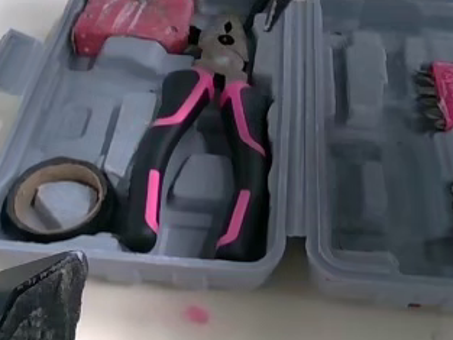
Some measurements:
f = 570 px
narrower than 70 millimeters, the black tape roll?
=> Yes.
